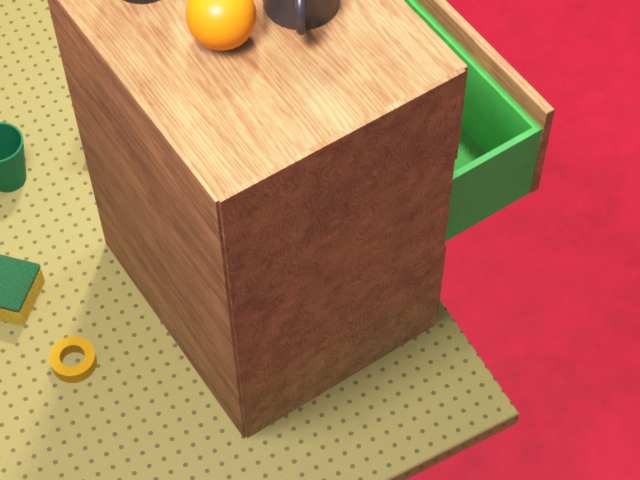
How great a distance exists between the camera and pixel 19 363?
5.801ft

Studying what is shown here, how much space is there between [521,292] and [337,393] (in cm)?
102.8

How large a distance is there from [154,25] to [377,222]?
0.32 m

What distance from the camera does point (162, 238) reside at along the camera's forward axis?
1.56 m

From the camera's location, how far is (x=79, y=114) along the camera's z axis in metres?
1.62

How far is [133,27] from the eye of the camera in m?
1.42

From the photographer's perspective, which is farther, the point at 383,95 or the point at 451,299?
the point at 451,299

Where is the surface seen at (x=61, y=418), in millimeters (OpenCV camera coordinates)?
(-322, 222, 1724)

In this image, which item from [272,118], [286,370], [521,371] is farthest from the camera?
[521,371]

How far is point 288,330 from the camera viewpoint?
5.130ft

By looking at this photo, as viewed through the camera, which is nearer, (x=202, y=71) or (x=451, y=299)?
(x=202, y=71)

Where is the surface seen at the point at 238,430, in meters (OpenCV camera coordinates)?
(-0.101, 0.236, 1.711)

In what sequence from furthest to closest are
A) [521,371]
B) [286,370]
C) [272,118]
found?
1. [521,371]
2. [286,370]
3. [272,118]

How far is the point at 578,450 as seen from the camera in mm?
2504

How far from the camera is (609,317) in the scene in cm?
266.2

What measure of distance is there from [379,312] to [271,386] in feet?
0.52

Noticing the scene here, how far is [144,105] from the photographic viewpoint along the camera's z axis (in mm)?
1363

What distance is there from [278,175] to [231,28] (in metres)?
0.16

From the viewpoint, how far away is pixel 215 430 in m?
1.71

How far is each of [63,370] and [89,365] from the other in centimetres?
3.3

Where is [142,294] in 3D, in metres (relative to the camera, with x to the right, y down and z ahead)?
(-0.234, 0.072, 1.821)

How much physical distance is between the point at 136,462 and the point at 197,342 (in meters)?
0.17

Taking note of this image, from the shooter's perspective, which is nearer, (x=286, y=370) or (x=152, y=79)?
(x=152, y=79)
